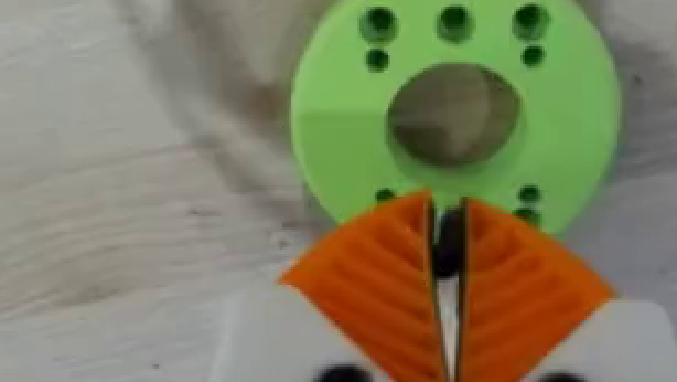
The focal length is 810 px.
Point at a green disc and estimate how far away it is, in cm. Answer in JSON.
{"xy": [450, 7], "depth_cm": 20.9}
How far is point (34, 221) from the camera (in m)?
0.25
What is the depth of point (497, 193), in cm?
22.4
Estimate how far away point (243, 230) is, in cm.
25.2
